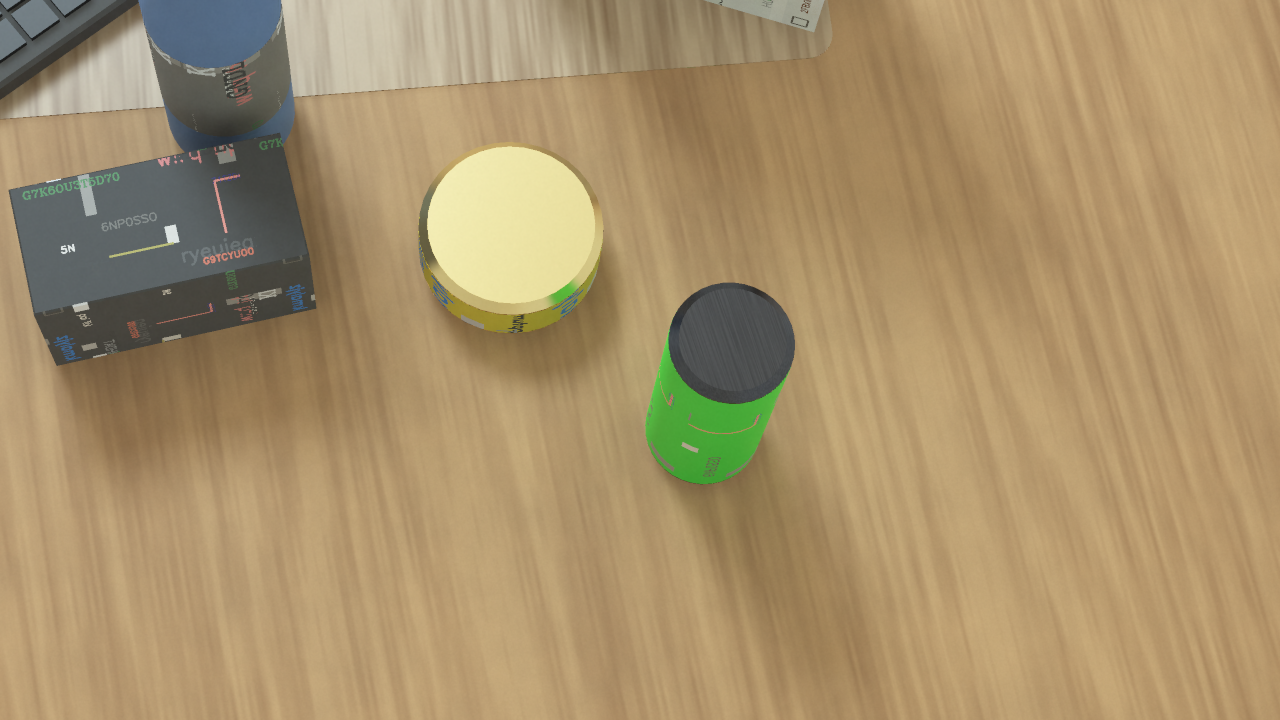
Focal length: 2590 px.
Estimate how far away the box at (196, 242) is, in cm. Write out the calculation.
Real span ≈ 12.0 cm
Opposite edges: (27, 278), (300, 221)
Span in pixels = √((300 − 27)² + (278 − 221)²) = 279 px
Depth = focal length × real span / span in pixels = 2590 × 12.0 / 279 = 111.4 cm
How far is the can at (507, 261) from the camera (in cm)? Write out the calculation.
Real span ≈ 8.8 cm
Opposite edges: (503, 332), (516, 143)
Span in pixels = √((516 − 503)² + (332 − 143)²) = 189 px
Depth = focal length × real span / span in pixels = 2590 × 8.8 / 189 = 120.6 cm
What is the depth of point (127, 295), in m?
1.127
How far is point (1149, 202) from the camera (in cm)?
125.4
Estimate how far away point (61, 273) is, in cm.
112.7
